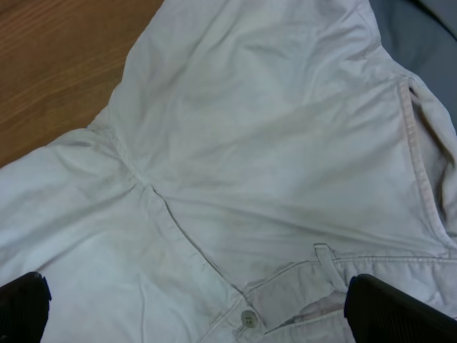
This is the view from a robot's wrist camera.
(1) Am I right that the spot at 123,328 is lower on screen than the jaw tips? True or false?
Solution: true
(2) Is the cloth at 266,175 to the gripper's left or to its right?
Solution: right
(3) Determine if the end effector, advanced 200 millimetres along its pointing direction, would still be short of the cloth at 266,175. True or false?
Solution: true
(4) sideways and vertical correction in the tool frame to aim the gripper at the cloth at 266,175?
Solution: 72 millimetres right / 72 millimetres down
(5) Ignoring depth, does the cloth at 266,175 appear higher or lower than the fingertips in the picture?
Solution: higher
